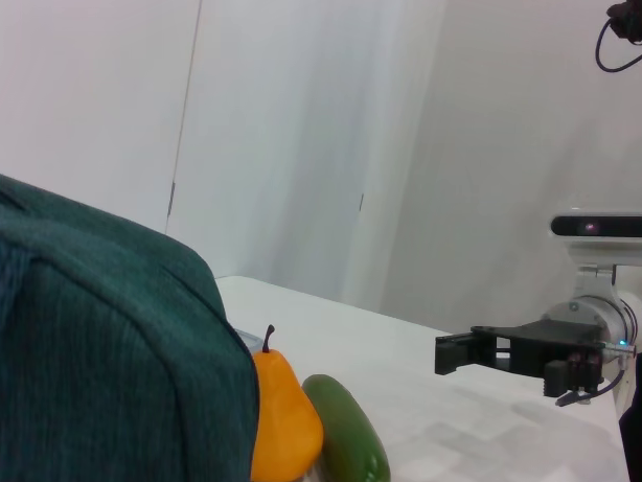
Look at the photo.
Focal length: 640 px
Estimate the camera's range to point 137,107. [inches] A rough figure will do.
28

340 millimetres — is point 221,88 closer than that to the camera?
no

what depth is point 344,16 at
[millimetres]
1119

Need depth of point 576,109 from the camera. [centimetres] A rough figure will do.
159

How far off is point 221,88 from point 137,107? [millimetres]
159

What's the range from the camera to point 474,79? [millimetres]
1646

